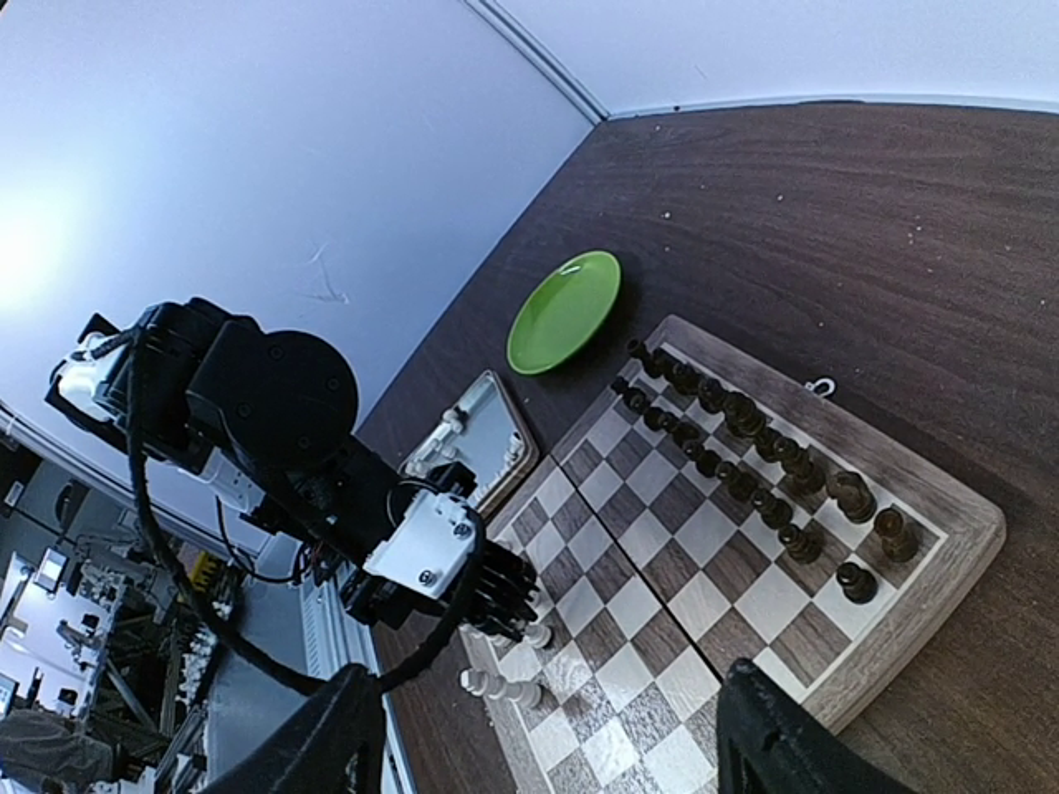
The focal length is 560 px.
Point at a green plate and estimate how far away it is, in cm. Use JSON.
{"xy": [571, 305], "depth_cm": 57.8}
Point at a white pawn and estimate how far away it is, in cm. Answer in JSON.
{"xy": [483, 685], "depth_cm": 28.8}
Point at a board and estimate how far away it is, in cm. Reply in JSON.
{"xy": [667, 583], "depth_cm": 29.4}
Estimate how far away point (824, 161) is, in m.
0.412
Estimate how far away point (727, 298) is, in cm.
42.1
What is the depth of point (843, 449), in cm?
25.9
